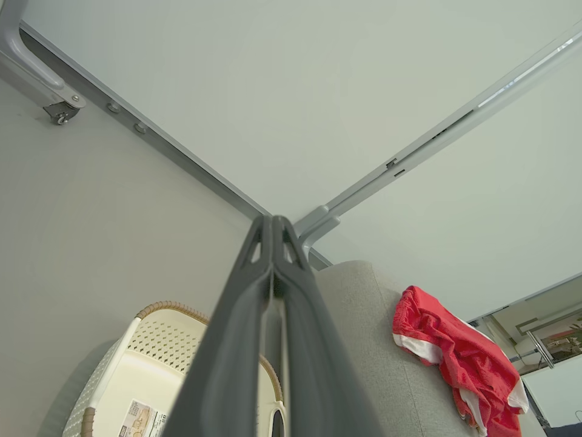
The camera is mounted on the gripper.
Query: How far is the seat at 366,339 to the spot at pixel 393,39? No need to be exact. Answer in a sentence.
Result: That's roughly 0.67 m.
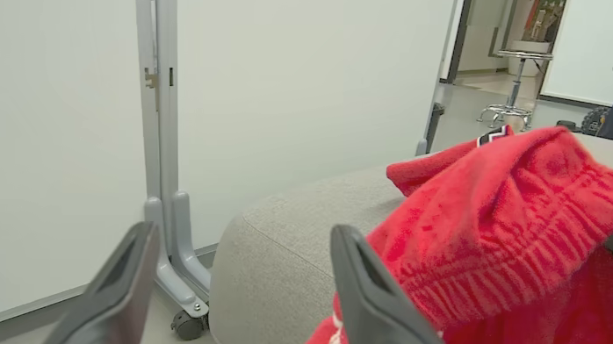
Query: How far is the spot at pixel 607,94 to the spot at pixel 169,178? No need to be exact. Answer in a sentence.
Result: That's roughly 3.70 m.
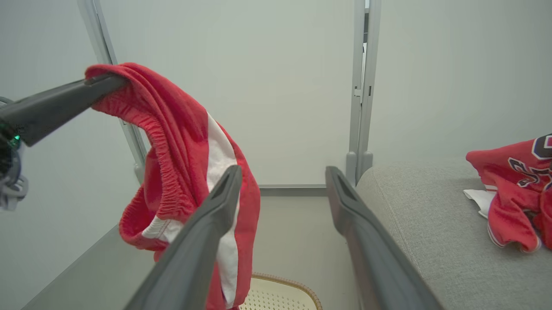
Query: How far is the striped garment at 185,159 to the spot at pixel 468,281? No need to be exact. Answer in a sentence.
Result: That's roughly 0.34 m.
